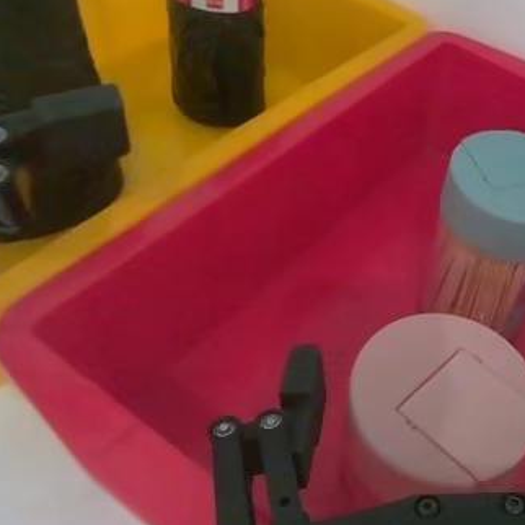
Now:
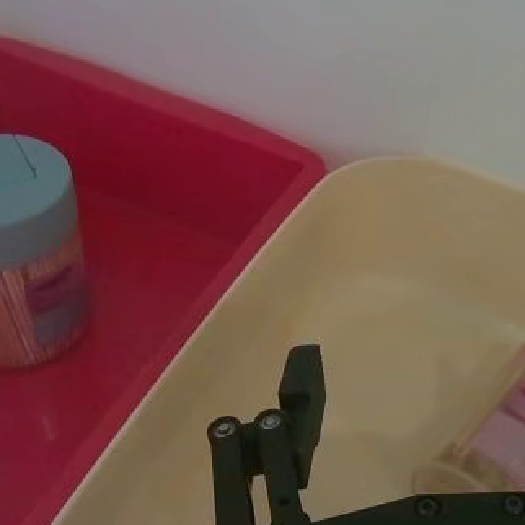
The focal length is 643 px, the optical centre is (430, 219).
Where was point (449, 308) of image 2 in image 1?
out of view
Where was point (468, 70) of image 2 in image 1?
out of view
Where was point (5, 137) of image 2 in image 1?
[518, 134]
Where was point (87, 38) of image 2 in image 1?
[520, 39]
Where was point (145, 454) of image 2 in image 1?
out of view
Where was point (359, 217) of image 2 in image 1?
out of view
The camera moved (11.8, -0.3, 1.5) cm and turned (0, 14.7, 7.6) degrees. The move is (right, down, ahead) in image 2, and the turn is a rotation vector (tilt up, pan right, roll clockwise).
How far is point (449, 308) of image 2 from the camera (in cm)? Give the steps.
Same point in image 1: out of view, so can't triangulate
Depth by eye ≈ 32.1 cm
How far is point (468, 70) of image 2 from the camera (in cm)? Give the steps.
Same point in image 1: out of view, so can't triangulate
Depth by eye ≈ 26.7 cm
